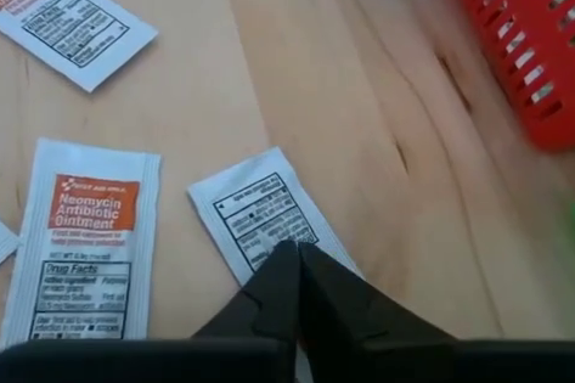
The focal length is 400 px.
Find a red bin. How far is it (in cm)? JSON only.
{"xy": [559, 18], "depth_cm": 12.2}
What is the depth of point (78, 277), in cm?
10.0
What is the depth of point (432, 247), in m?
0.123
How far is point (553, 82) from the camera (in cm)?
12.9
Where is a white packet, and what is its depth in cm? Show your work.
Pixel: (79, 296)
Endpoints: (22, 243), (151, 261)
Span in pixels = √((151 − 22)² + (261 − 243)²) = 130 px
True span ≈ 3.2 cm
Distance = focal length × true span / span in pixels = 400 × 3.2 / 130 = 9.8 cm
